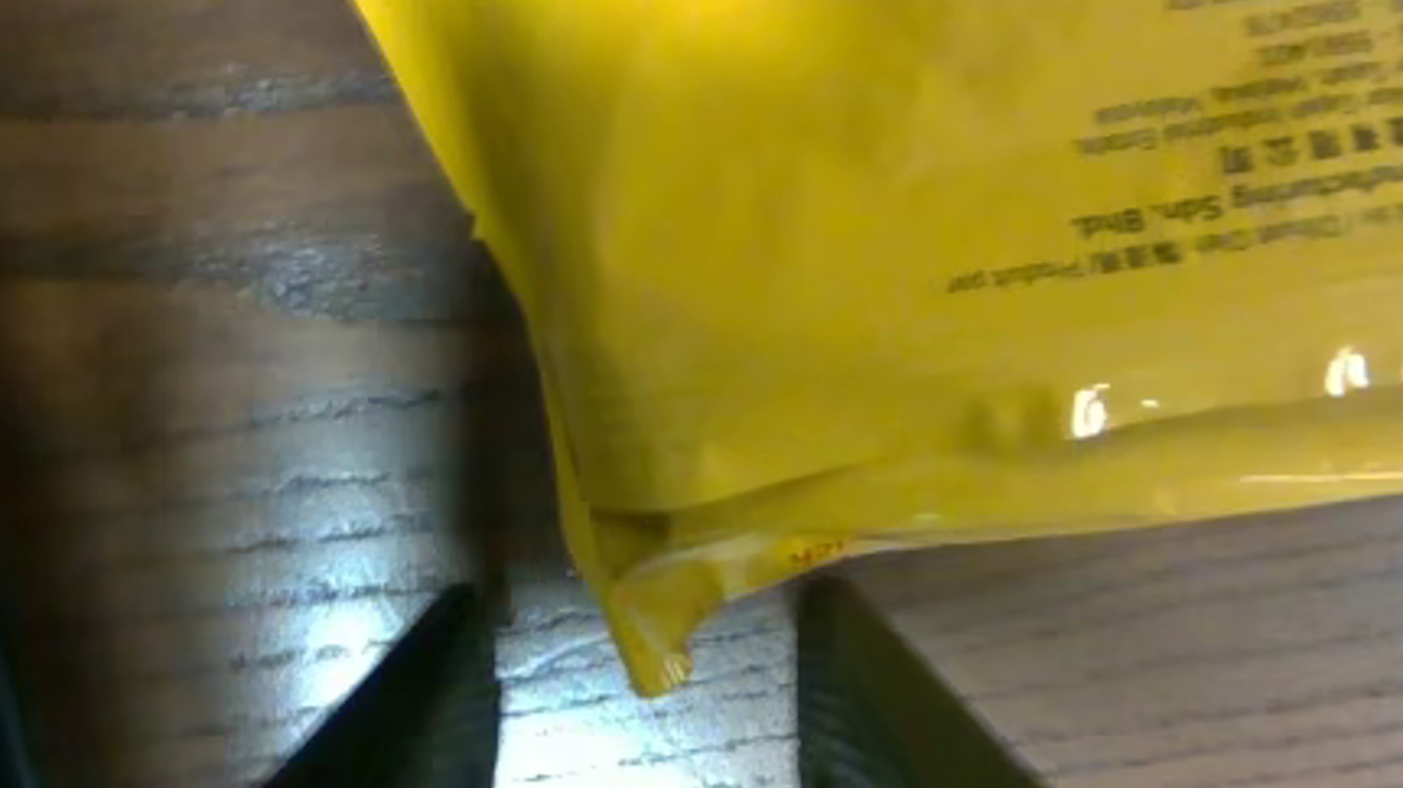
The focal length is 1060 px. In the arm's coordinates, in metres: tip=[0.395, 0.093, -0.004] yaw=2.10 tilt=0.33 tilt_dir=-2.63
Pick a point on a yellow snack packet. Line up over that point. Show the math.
Yellow snack packet: at (1085, 213)
Spot straight below the gripper: (629, 663)
Gap right in the picture ≈ 0.034 m
Gap up in the picture ≈ 0.042 m
Picture right, in the arm's axes = (cos(yaw), sin(yaw)) = (cos(2.10), sin(2.10)) = (-0.505, 0.863)
Picture up, in the arm's axes = (-sin(yaw), cos(yaw)) = (-0.863, -0.505)
Move = gap right × picture right + gap up × picture up = 0.034 × (-0.505, 0.863) + 0.042 × (-0.863, -0.505) = (-0.053, 0.008) m
Goal = tip + move = (0.395, 0.093) + (-0.053, 0.008) = (0.342, 0.101) m
Length of the move = √((-0.053)² + 0.008²) = 0.054 m
Lined up to begin with (within 0.02 m)? 0.054 ≥ 0.02, so no
